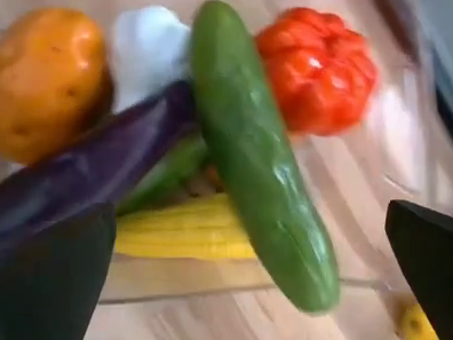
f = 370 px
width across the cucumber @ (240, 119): 1.4 inches.
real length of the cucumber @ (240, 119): 6.3 inches.
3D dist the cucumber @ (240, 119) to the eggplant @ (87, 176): 3.1 inches.
